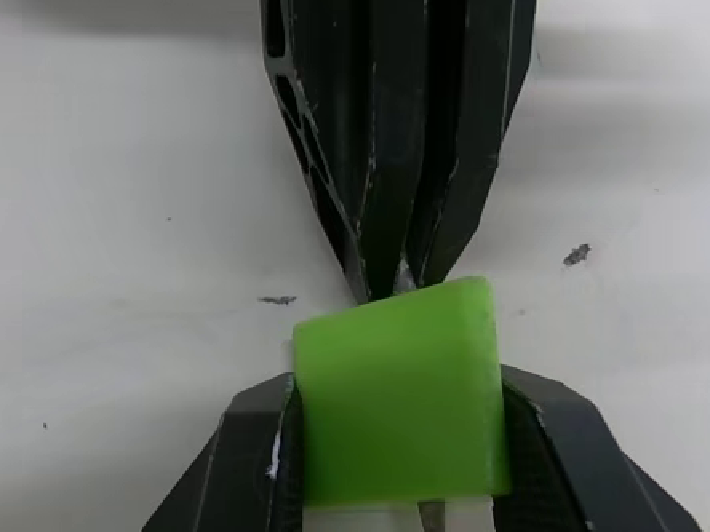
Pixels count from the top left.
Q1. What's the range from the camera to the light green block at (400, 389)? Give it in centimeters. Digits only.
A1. 8.3

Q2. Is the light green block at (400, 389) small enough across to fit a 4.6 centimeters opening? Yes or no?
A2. Yes

